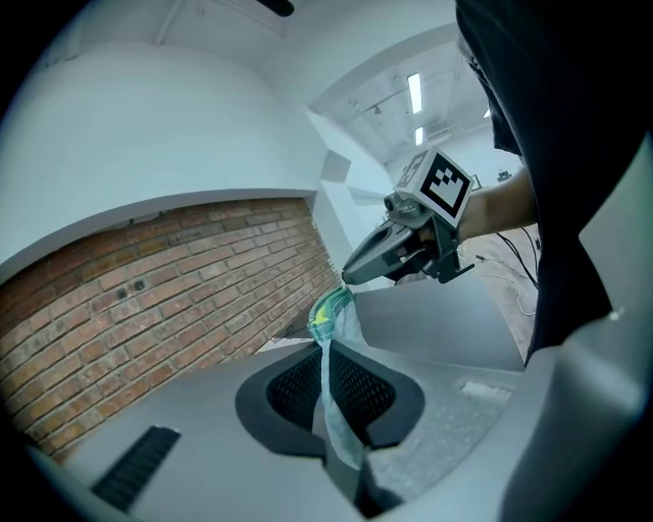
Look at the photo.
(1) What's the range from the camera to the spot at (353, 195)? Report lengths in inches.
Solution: 69.1 in
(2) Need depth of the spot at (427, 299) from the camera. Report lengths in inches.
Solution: 17.8 in
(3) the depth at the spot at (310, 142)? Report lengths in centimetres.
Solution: 91.2 cm
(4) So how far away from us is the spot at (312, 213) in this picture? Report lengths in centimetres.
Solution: 113.6 cm
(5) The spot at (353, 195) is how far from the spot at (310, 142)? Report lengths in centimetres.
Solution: 95.0 cm
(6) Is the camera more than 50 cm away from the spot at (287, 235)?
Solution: yes
